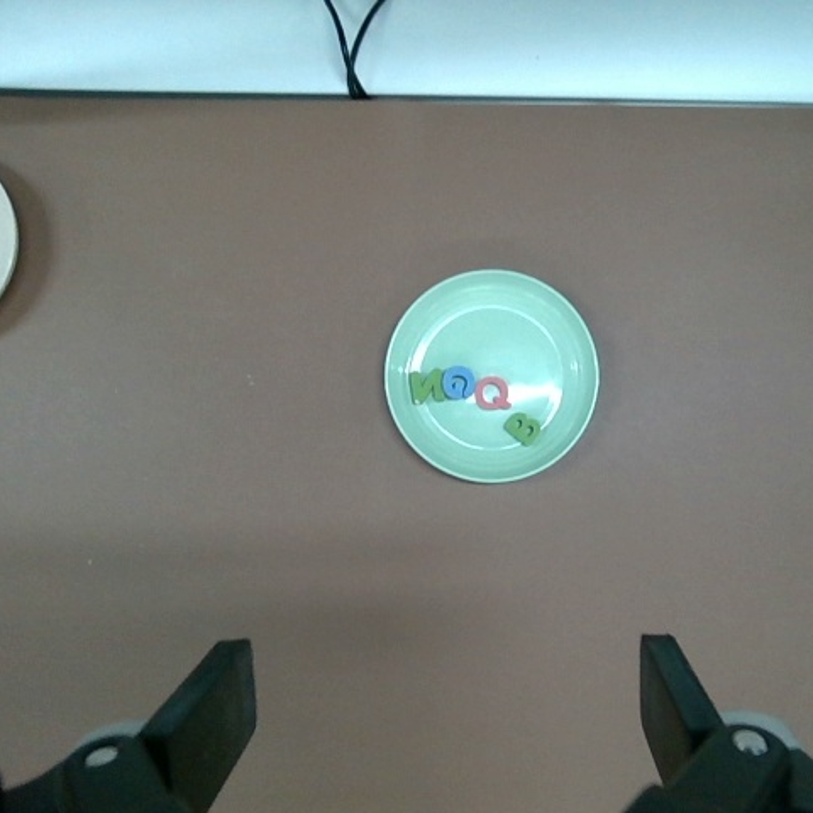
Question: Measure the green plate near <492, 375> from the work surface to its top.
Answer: Approx. 2cm.

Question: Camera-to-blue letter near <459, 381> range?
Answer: Approx. 62cm.

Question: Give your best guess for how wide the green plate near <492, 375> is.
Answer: Approx. 20cm.

